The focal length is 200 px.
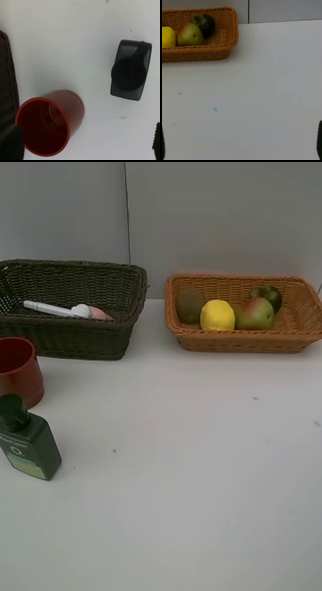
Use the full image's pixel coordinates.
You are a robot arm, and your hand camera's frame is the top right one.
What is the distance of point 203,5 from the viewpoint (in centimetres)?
62.4

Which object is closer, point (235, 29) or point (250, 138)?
point (250, 138)

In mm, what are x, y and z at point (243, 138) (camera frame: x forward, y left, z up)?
(406, -3, -116)

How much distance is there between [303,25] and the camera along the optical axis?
662 mm

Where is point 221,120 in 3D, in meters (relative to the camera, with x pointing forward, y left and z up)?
(0.432, 0.043, -0.087)

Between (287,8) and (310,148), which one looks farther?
(287,8)

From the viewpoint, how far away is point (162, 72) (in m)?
0.525

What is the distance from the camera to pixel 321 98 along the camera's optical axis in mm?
470

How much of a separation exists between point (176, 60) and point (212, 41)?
0.128 m

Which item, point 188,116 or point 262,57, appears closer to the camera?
point 188,116

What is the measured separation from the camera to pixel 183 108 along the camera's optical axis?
45.1 cm

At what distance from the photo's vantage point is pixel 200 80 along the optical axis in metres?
0.507

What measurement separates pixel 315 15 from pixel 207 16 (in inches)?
13.63

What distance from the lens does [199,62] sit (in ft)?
1.807

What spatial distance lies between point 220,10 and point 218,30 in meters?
0.062

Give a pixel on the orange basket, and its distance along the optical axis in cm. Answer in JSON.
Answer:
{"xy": [184, 55], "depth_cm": 51.9}

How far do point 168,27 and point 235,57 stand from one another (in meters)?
0.197

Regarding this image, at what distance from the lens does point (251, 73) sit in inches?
20.60
